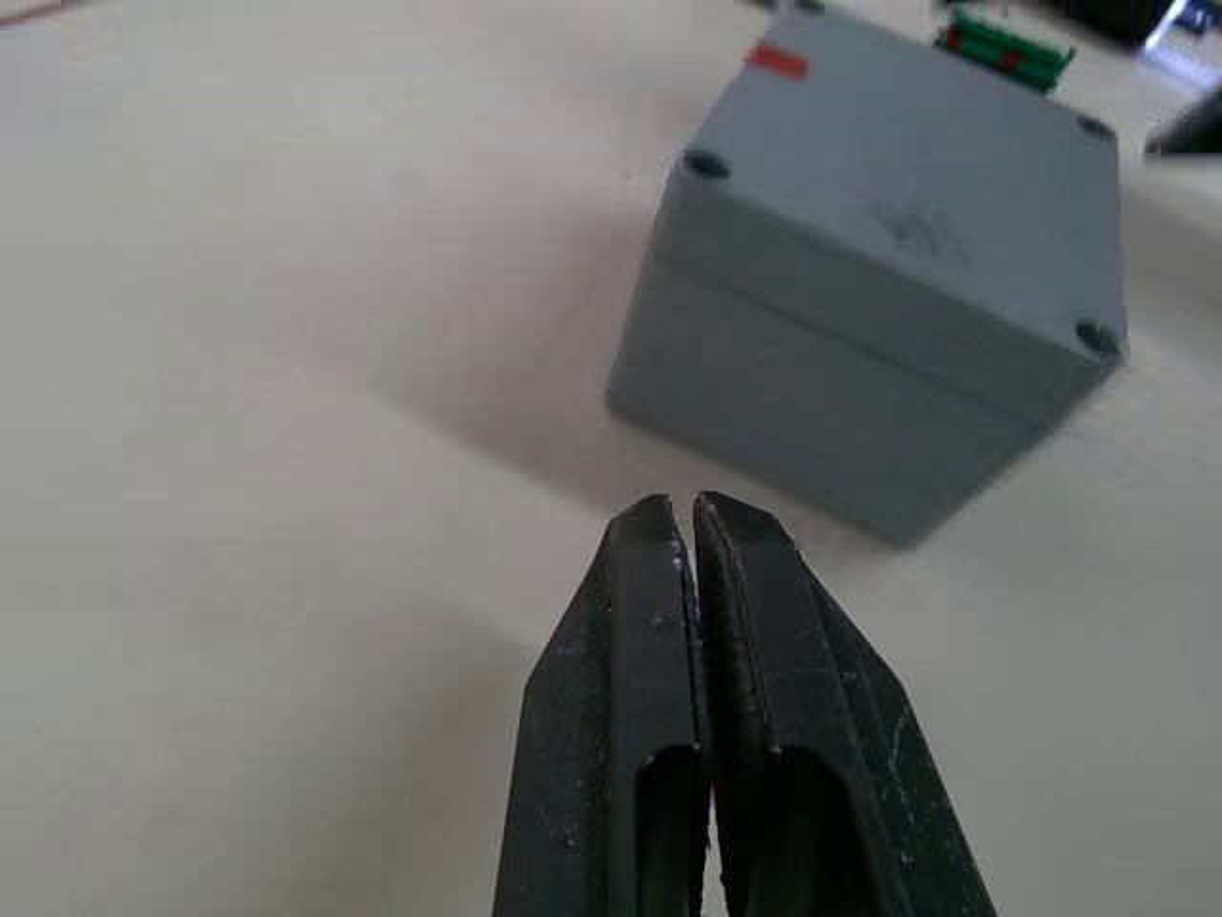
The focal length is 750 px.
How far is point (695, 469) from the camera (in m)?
0.146
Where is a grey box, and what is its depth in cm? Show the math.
Pixel: (881, 300)
Edge pixels: (671, 179), (1099, 382)
Span in the image = sqrt((1099 - 671)^2 + (382 - 179)^2) = 474 px
Physical span: about 7.0 cm
Depth = focal length * physical span / span in the image = 750 * 7.0 / 474 = 11.1 cm
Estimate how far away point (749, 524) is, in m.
0.082
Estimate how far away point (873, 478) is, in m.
0.136
